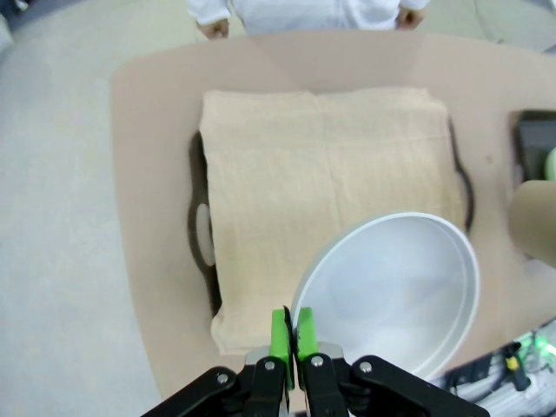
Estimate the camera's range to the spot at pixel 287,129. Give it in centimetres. The spot at pixel 287,129 sits about 41.7 centimetres away.
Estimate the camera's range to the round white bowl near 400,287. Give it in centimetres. The round white bowl near 400,287 sits about 17.0 centimetres away.
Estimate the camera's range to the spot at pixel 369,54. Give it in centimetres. The spot at pixel 369,54 sits about 45.8 centimetres away.
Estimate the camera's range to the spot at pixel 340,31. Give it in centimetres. The spot at pixel 340,31 sits about 44.8 centimetres away.
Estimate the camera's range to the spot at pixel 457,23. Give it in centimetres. The spot at pixel 457,23 sits about 127.5 centimetres away.
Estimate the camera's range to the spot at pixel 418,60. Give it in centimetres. The spot at pixel 418,60 sits about 47.5 centimetres away.
